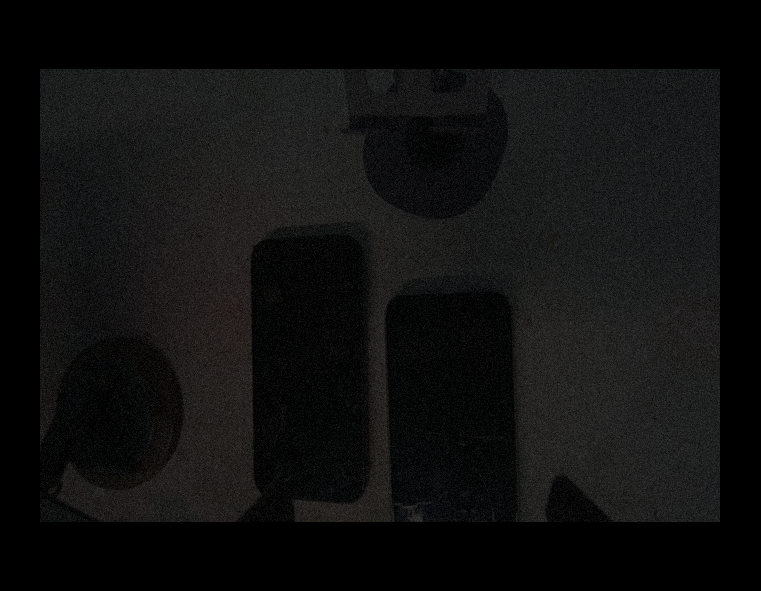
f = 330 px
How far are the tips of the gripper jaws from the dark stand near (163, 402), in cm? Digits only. 20.2
